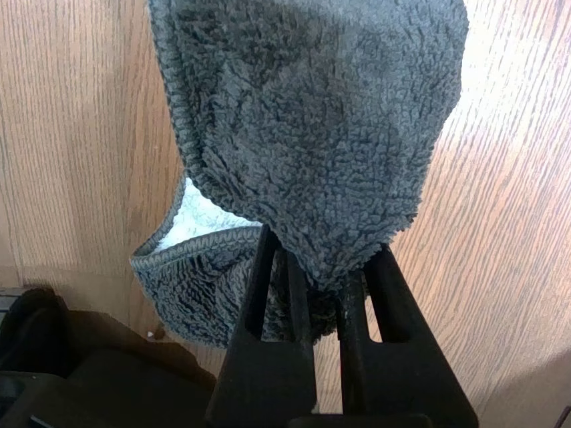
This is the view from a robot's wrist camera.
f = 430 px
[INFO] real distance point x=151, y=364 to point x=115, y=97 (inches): 12.4
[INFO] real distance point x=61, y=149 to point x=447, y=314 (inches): 17.9
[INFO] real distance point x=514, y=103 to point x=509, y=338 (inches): 10.8
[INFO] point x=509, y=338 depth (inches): 19.8
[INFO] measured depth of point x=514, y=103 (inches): 16.1
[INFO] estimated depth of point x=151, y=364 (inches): 20.5
